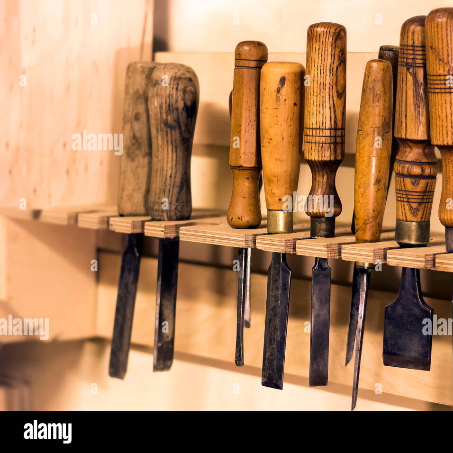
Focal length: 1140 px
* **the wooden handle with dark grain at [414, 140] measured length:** 14.4 cm
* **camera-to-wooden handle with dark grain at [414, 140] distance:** 72.5 cm
